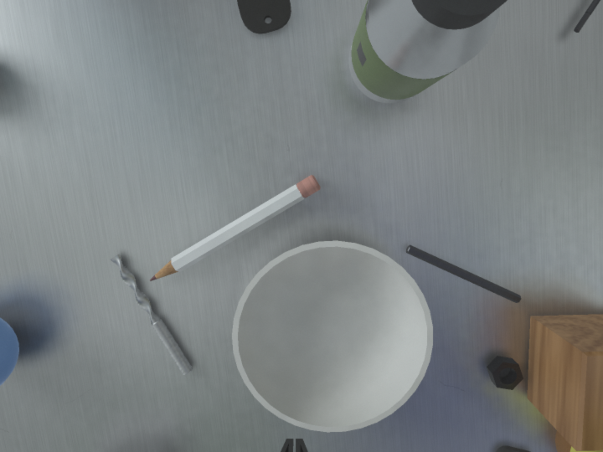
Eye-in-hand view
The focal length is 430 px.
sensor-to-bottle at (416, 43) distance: 14.5cm
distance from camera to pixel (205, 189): 24.7cm
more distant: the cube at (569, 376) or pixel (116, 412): Pixel (116, 412)
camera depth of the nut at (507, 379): 25.6cm
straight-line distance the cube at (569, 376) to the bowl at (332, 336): 12.2cm
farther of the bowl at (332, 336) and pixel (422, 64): The bowl at (332, 336)
